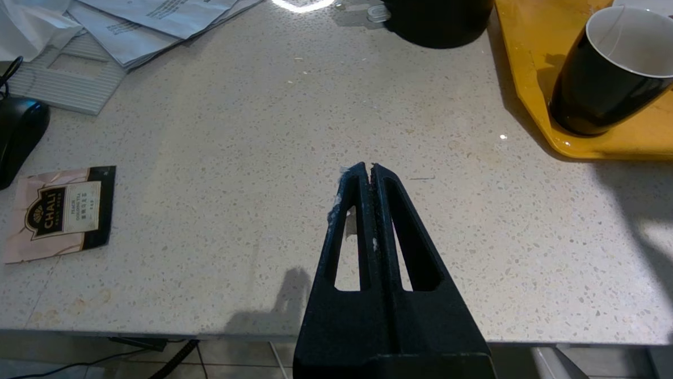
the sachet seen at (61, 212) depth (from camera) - 34.9 cm
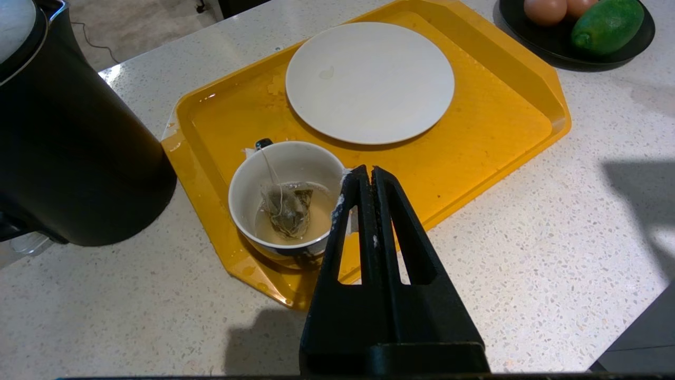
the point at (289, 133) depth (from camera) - 39.2 cm
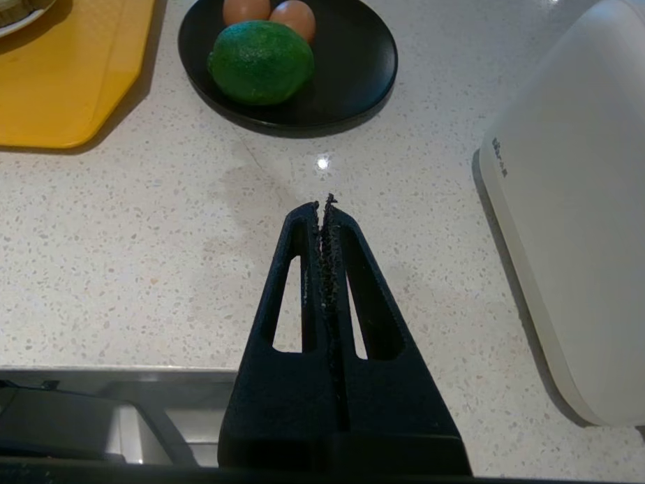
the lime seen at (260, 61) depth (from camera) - 33.5 cm
